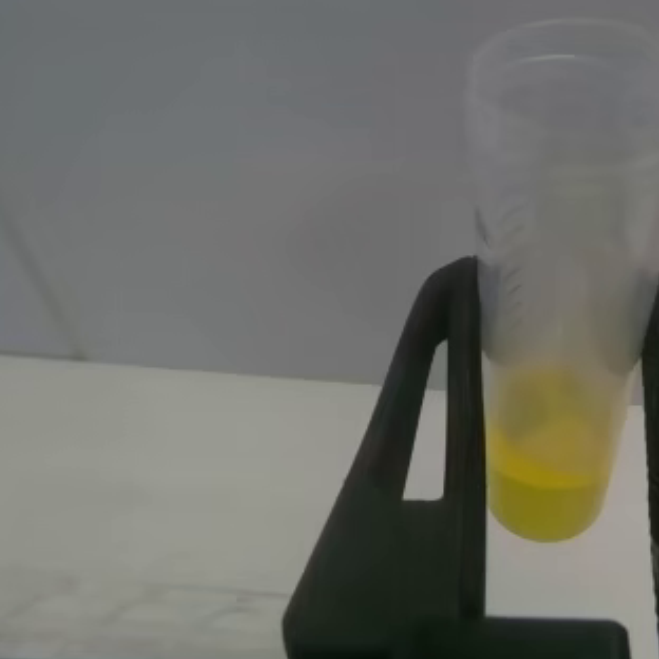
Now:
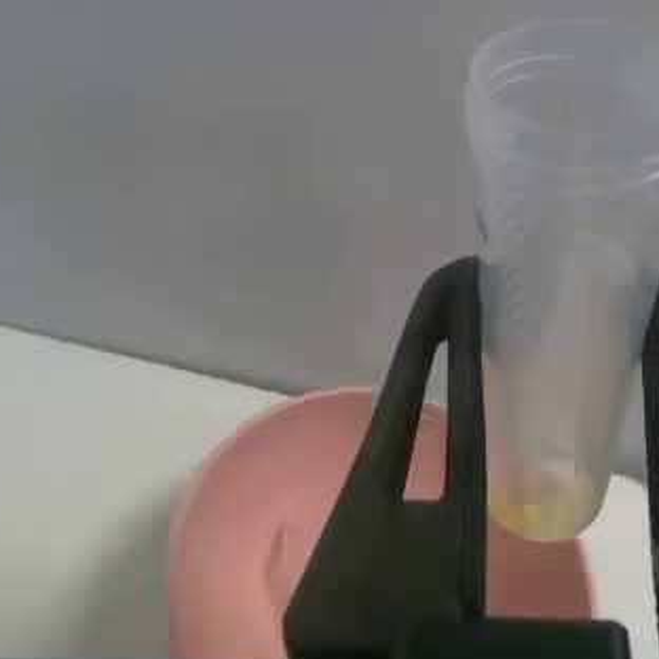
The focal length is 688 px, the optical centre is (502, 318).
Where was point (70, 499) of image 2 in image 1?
out of view
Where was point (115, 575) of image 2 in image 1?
out of view
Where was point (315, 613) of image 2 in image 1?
on the gripper
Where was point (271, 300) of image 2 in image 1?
out of view
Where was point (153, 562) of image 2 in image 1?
out of view
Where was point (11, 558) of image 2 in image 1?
out of view
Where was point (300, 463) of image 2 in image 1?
out of view
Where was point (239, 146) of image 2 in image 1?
out of view
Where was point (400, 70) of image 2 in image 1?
out of view
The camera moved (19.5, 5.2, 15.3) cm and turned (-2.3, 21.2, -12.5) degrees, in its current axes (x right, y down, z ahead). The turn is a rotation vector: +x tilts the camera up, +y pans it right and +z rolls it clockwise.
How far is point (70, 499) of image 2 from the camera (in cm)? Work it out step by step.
Same point in image 1: out of view, so can't triangulate
Estimated depth ≈ 26.8 cm
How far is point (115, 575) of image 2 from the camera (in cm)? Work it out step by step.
Same point in image 1: out of view, so can't triangulate
Estimated depth ≈ 25.7 cm
